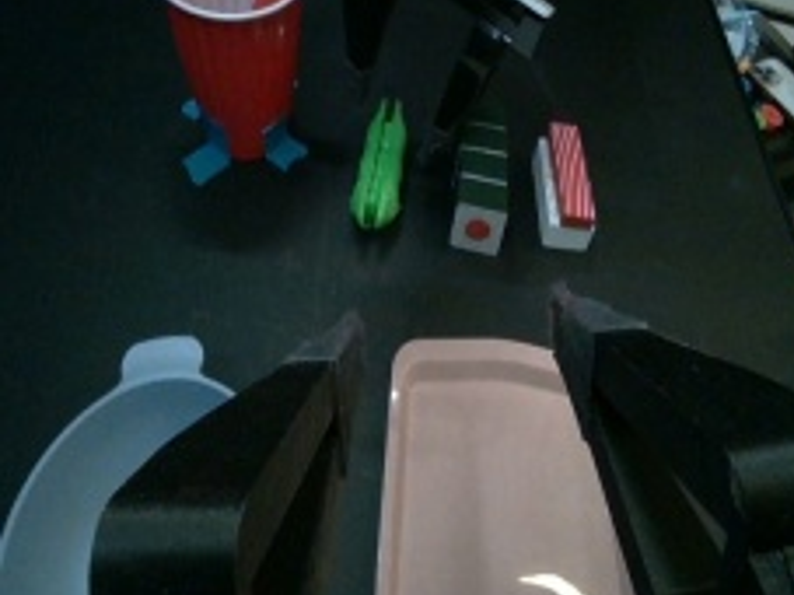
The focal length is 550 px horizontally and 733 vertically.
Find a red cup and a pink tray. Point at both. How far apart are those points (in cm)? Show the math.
Red cup: pixel (239, 61), depth ≈ 35.7 cm
Pink tray: pixel (494, 512), depth ≈ 32.9 cm
Difference in the image plane ≈ 26.7 cm
Depth difference = 35.7 - 32.9 = 2.8 cm
Total distance = √(difference in the image plane² + depth difference²) = √(26.7² + 2.8²) = 26.8 cm
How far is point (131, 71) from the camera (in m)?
0.444
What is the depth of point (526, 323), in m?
0.394
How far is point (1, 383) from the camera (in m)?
0.319
